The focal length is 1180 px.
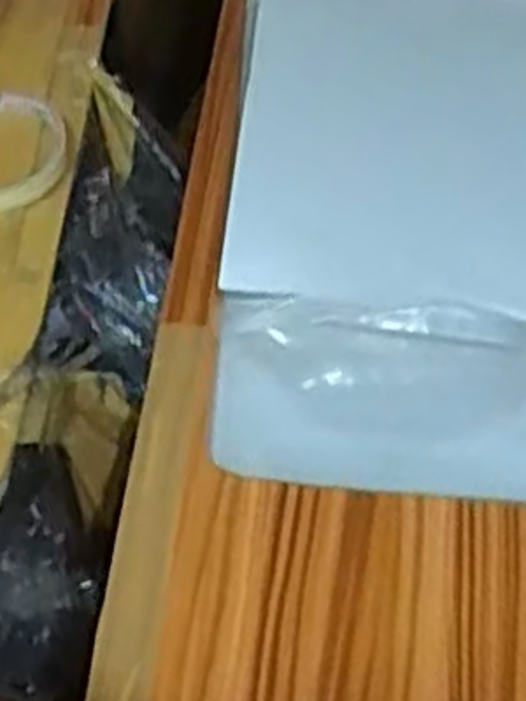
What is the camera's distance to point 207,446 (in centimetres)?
59.9

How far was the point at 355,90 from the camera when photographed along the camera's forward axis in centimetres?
80.3

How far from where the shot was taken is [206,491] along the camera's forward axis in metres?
0.590

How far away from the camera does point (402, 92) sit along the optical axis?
2.631ft

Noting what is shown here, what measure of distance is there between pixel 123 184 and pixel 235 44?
115 millimetres

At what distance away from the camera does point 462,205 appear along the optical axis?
814mm

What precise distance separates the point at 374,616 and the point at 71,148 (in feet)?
1.104

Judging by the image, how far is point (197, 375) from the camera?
0.624m

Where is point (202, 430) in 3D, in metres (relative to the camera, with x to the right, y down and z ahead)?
(-0.031, 0.041, 0.605)

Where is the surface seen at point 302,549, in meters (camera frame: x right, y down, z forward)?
(0.019, 0.098, 0.575)

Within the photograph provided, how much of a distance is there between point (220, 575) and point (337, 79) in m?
0.377

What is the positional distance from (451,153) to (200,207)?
0.645 ft

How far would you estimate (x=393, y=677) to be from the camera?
53.3 cm

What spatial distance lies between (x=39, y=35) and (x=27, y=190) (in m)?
0.146

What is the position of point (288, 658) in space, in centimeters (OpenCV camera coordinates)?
(1.2, 14.2, 53.7)

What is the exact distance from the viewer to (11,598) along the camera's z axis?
775 millimetres

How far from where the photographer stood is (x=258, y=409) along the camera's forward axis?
24.46 inches
